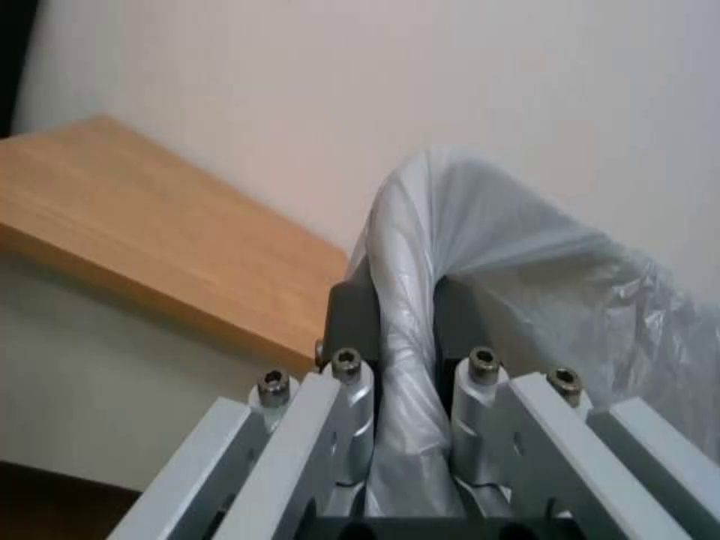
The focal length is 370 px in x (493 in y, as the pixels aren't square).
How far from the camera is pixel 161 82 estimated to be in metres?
0.531

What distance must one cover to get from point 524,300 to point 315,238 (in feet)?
1.621

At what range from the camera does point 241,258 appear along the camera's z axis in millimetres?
396

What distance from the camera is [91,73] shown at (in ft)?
1.664

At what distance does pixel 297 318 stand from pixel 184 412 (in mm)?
115

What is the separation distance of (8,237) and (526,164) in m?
0.740

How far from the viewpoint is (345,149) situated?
623 mm

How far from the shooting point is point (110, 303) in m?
0.273

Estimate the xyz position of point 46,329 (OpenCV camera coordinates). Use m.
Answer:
(-0.234, 0.034, 0.269)

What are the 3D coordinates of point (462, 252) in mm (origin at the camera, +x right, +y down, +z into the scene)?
(37, -5, 133)

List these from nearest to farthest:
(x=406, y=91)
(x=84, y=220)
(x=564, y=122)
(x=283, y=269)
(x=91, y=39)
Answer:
1. (x=84, y=220)
2. (x=283, y=269)
3. (x=91, y=39)
4. (x=406, y=91)
5. (x=564, y=122)

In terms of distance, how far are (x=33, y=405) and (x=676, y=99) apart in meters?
1.067

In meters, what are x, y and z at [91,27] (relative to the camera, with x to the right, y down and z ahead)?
(-0.366, -0.247, 0.493)

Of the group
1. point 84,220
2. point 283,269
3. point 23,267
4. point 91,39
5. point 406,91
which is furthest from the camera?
point 406,91

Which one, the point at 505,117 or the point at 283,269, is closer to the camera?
the point at 283,269

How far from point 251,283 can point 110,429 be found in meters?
0.148

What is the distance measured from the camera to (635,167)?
2.515ft

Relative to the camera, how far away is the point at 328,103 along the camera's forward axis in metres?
0.596

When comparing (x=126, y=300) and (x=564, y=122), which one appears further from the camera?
(x=564, y=122)

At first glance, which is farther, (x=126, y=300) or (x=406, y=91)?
(x=406, y=91)

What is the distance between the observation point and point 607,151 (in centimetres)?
74.1

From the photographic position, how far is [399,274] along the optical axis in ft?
0.373

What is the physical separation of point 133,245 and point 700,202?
3.645ft
